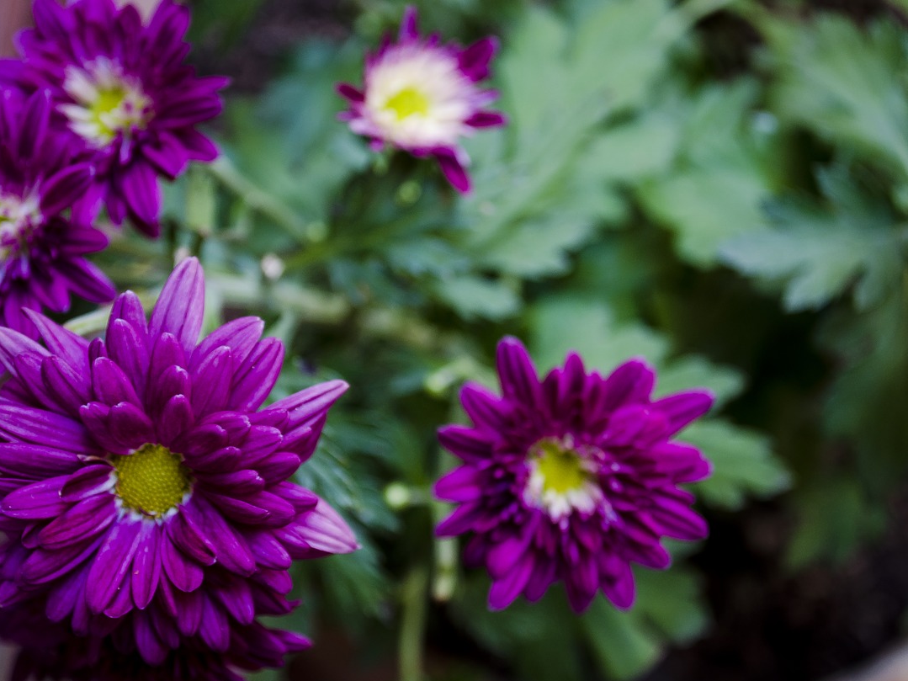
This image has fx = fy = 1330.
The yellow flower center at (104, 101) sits 8.8 inches from the camera.
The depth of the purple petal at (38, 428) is 7.5 inches.
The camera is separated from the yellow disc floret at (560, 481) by 8.6 inches.
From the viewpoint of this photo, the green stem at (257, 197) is 10.6 inches away.
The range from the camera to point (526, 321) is 12.6 inches.
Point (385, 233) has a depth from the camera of 10.4 inches.
